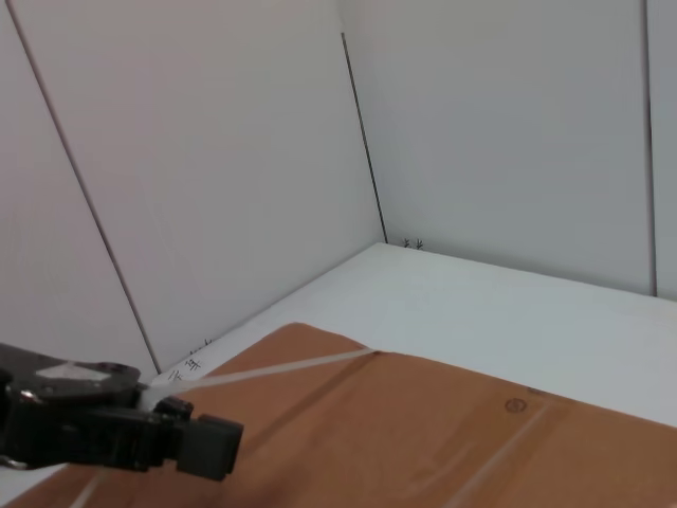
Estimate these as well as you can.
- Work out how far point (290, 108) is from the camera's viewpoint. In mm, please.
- It's 906 millimetres away.
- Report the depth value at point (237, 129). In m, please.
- I'd say 0.86 metres.
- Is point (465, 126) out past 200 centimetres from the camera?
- no
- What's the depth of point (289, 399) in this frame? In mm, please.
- Roughly 691 millimetres.
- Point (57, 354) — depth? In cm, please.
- That's 77 centimetres.
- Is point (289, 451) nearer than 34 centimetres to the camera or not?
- no
